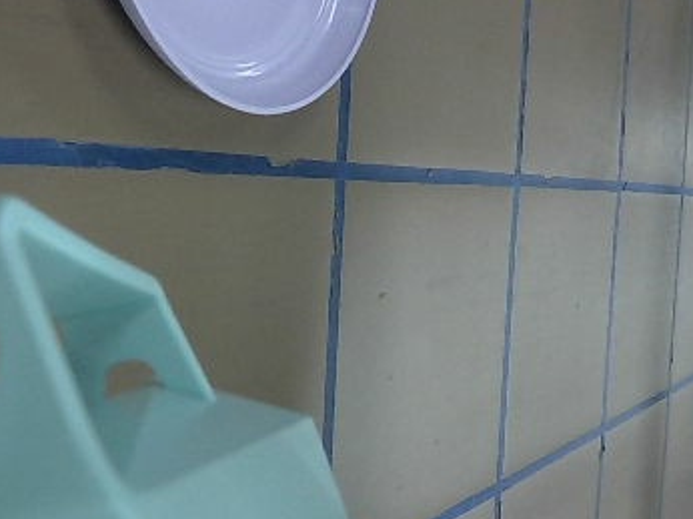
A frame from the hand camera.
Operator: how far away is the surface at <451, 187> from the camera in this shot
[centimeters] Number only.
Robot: 63.0
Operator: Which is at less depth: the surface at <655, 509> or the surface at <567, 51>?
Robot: surface at <567, 51>
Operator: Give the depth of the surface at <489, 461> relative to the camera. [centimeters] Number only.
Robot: 72.3
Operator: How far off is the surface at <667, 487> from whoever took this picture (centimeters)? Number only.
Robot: 119.4
